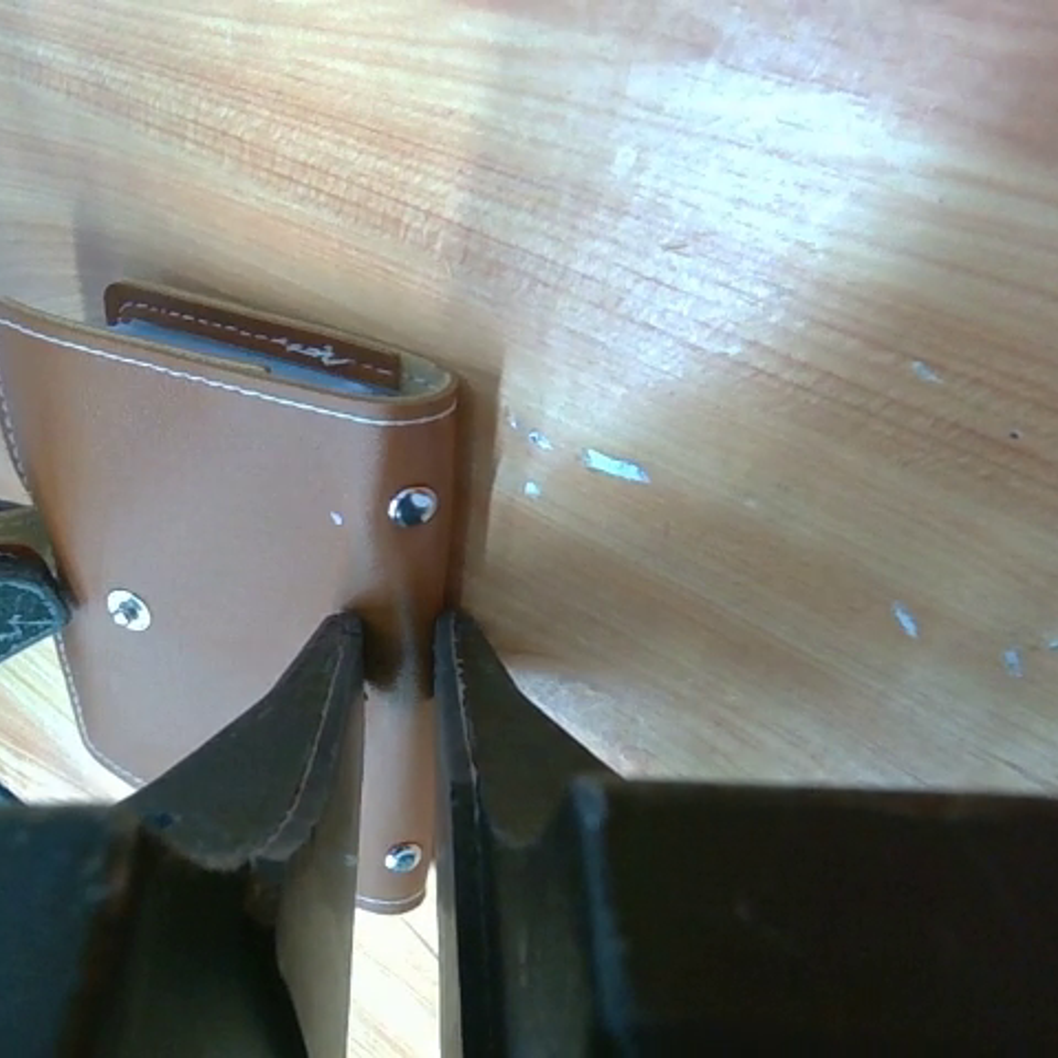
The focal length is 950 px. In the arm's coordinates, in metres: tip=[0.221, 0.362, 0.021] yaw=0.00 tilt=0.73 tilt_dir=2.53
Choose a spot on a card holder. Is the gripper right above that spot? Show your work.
Card holder: pixel (232, 439)
Spot straight below the gripper: (401, 606)
Gap right in the image ≈ -0.016 m
Gap up in the image ≈ 0.033 m
Image right, in the arm's axes = (cos(yaw), sin(yaw)) = (cos(0.00), sin(0.00)) = (1.000, 0.000)
Image up, in the arm's axes = (-sin(yaw), cos(yaw)) = (0.000, 1.000)
Move = gap right · image right + gap up · image up = -0.016 · (1.000, 0.000) + 0.033 · (0.000, 1.000) = (-0.016, 0.033) m
Goal = tip + move = (0.221, 0.362) + (-0.016, 0.033) = (0.205, 0.395) m
Length of the move = √((-0.016)² + 0.033²) = 0.037 m
Lined up (within 0.02 m)? 0.037 ≥ 0.02, so no
